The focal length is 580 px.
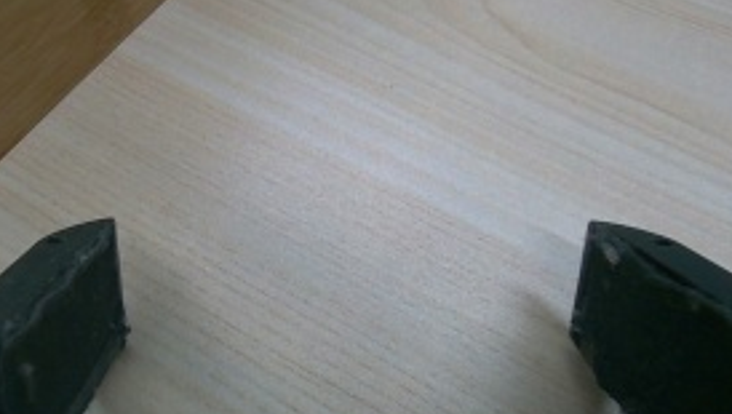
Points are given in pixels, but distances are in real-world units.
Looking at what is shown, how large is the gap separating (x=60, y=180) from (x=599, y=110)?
4.56 inches

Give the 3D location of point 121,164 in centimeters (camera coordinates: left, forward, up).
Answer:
(5.0, 11.5, 0.9)

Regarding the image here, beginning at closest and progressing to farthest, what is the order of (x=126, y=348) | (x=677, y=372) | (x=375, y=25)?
1. (x=677, y=372)
2. (x=126, y=348)
3. (x=375, y=25)

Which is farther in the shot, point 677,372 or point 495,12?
point 495,12

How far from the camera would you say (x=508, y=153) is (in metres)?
0.126

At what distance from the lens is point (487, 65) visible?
13.8 centimetres

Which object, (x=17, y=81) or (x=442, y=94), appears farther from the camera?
(x=442, y=94)

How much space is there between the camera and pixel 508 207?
0.119 metres

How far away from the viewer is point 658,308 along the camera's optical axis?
0.077 m

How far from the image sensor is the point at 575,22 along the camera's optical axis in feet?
0.485

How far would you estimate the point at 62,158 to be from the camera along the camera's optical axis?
0.114 m

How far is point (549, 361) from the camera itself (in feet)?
0.341

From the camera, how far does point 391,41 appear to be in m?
0.139

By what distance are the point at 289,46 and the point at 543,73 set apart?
5.8cm

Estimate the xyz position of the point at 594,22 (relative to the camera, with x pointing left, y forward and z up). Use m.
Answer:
(-0.055, 0.148, 0.045)

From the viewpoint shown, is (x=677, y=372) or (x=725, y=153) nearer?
(x=677, y=372)

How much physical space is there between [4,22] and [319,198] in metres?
0.068

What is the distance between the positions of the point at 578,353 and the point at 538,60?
69 millimetres

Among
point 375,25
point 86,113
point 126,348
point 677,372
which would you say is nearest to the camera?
point 677,372

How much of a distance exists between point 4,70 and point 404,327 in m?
0.090

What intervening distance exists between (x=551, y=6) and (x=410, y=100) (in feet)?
0.159

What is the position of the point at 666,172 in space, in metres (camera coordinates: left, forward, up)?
(-0.061, 0.127, 0.007)

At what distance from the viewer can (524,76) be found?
0.137 m
